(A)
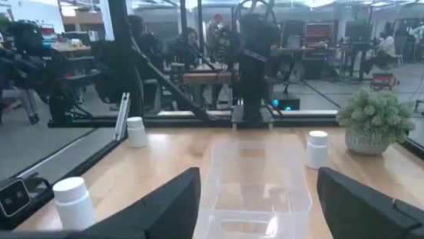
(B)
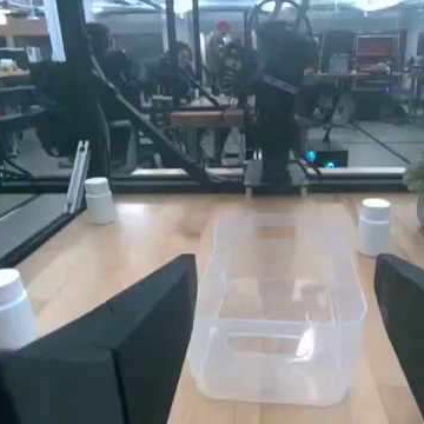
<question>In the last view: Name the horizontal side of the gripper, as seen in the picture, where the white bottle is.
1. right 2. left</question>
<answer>2</answer>
